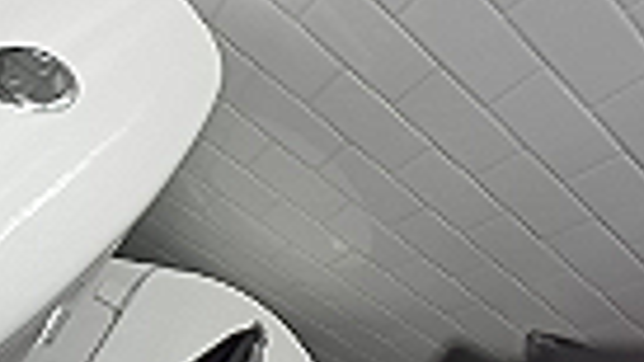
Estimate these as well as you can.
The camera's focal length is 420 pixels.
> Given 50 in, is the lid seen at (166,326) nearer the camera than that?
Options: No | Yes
Yes
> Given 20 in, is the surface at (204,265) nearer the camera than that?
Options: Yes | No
No
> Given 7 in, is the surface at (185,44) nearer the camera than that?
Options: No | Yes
No
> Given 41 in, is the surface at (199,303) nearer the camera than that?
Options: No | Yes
Yes
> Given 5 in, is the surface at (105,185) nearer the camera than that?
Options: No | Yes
No
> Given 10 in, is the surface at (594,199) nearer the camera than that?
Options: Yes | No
No
